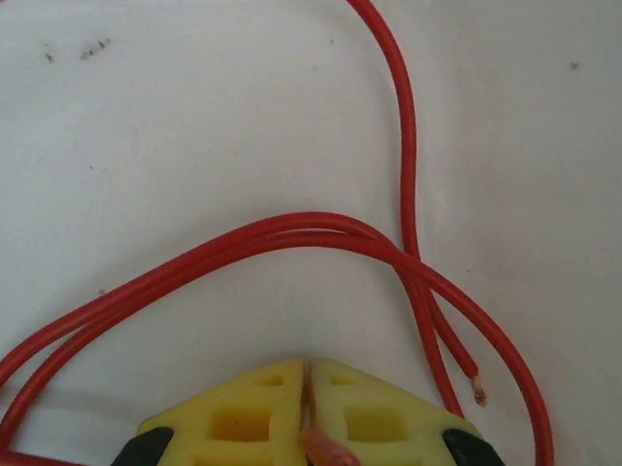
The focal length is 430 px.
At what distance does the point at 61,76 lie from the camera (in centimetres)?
7.6

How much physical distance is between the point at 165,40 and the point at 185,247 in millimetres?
39

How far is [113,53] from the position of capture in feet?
0.255

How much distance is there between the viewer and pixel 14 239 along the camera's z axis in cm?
7.7

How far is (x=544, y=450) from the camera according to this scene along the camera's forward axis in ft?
0.315

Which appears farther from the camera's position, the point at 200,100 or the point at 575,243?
the point at 575,243

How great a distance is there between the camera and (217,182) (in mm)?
85

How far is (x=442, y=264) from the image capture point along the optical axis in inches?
3.80

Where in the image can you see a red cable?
(405, 128)

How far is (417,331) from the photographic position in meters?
0.097

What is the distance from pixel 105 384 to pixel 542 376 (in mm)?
103

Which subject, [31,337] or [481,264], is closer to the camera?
[31,337]

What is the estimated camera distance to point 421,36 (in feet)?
0.300

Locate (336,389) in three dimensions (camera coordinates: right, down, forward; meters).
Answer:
(0.004, 0.028, 0.076)

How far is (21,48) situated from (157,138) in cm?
2.7

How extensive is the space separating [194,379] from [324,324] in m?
0.029

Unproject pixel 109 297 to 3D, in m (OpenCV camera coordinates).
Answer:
(-0.037, 0.012, 0.079)
